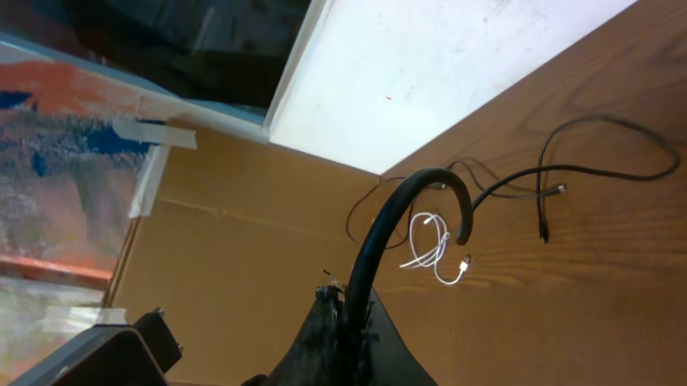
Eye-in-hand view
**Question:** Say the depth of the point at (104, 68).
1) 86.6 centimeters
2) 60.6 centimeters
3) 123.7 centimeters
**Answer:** 1

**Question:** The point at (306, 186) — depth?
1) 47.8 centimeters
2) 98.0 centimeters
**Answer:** 2

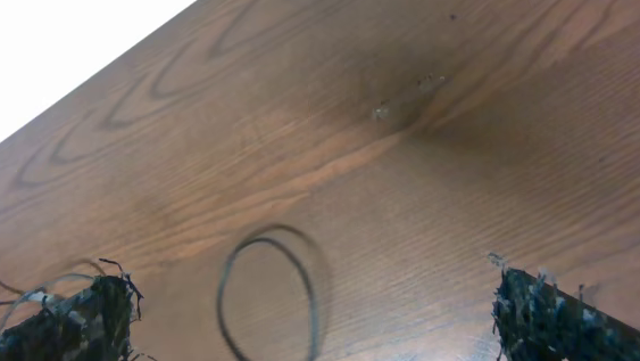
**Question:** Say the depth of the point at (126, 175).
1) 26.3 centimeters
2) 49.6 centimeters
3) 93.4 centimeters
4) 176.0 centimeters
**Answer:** 2

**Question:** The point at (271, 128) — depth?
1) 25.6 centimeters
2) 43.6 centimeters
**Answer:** 2

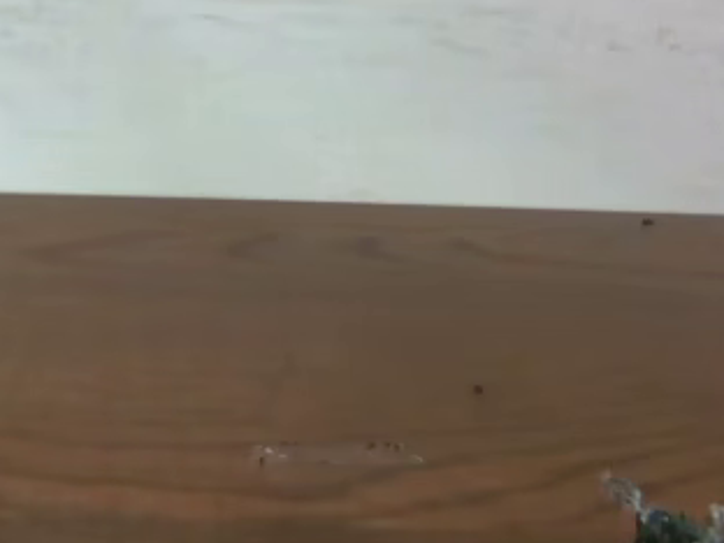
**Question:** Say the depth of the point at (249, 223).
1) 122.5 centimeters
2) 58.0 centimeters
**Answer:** 2

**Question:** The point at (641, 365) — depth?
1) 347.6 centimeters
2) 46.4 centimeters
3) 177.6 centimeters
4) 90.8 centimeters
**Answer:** 2

